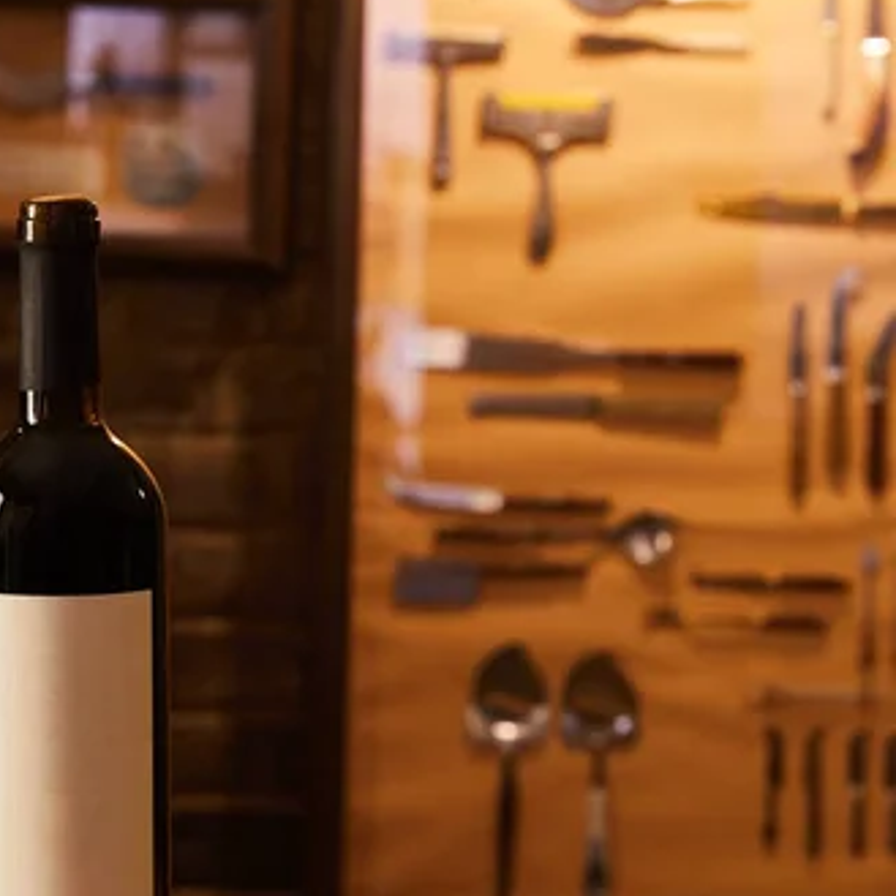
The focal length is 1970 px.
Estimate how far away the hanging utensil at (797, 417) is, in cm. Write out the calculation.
Opposite edges: (799, 304), (799, 506)
Real span ≈ 22.4 cm
Apparent span = 506 − 304 = 202 px
Depth = focal length × real span ÷ apparent span = 1970 × 22.4 ÷ 202 = 218.5 cm
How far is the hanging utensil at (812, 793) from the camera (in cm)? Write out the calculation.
Opposite edges: (814, 728), (813, 859)
Real span ≈ 14.6 cm
Apparent span = √((814 − 813)² + (859 − 728)²) = 131 px
Depth = focal length × real span ÷ apparent span = 1970 × 14.6 ÷ 131 = 219.6 cm
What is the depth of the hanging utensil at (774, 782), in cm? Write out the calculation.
Opposite edges: (775, 725), (771, 852)
Real span ≈ 14.2 cm
Apparent span = √((775 − 771)² + (852 − 725)²) = 127 px
Depth = focal length × real span ÷ apparent span = 1970 × 14.2 ÷ 127 = 220.3 cm
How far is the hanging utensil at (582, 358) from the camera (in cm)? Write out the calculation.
Opposite edges: (410, 348), (738, 369)
Real span ≈ 36.4 cm
Apparent span = √((738 − 410)² + (369 − 348)²) = 329 px
Depth = focal length × real span ÷ apparent span = 1970 × 36.4 ÷ 329 = 218.0 cm
